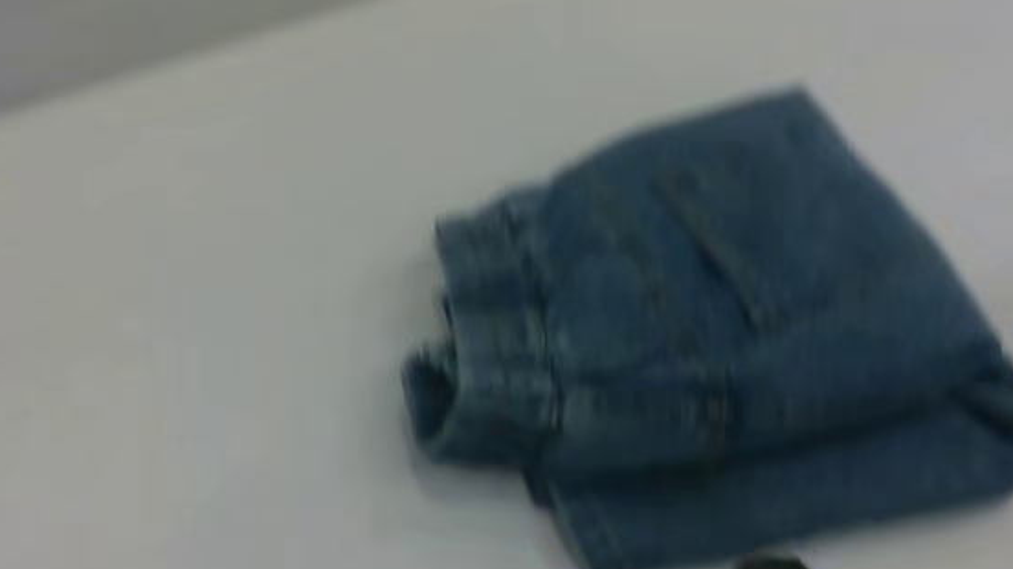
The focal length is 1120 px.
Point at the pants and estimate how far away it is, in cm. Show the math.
Location: (720, 320)
Opposite edges: (405, 403), (961, 280)
Size in pixels = √((961 − 405)² + (403 − 280)²) = 569 px
Physical size ≈ 27.0 cm
Distance = focal length × physical size ÷ size in pixels = 1120 × 27.0 ÷ 569 = 53.1 cm
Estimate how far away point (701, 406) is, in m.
0.49
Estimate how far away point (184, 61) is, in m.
0.69
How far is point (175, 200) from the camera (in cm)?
62.0
